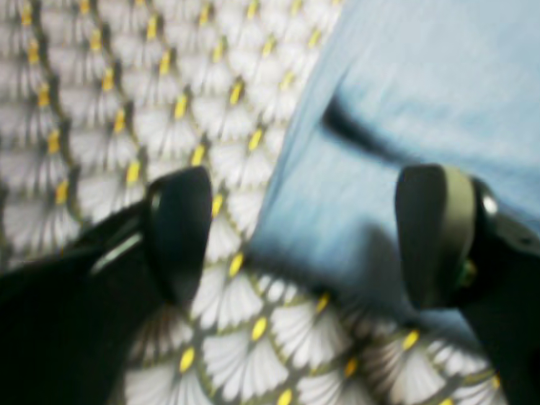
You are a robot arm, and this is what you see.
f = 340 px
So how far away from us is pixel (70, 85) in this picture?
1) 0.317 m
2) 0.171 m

2)

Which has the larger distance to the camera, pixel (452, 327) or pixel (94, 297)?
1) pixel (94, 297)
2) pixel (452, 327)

2)

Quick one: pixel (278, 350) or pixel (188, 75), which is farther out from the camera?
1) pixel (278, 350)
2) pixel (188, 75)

2)

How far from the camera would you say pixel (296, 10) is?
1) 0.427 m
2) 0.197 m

2)

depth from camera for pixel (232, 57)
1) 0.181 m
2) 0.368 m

1)

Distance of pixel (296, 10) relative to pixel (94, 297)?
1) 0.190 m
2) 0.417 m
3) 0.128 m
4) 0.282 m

1)

